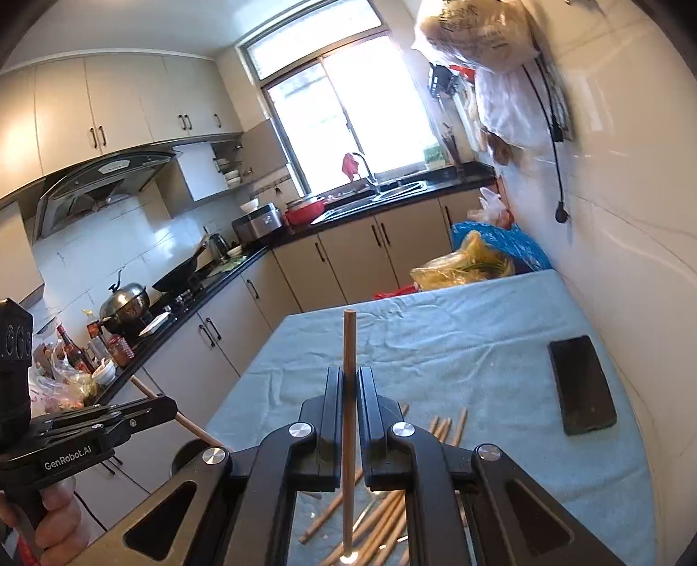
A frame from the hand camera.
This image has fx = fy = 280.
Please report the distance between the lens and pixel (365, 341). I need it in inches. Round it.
21 in or so.

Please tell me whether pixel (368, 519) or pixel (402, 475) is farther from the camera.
Pixel (368, 519) is the more distant one.

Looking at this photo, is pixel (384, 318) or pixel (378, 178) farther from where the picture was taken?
Pixel (378, 178) is more distant.

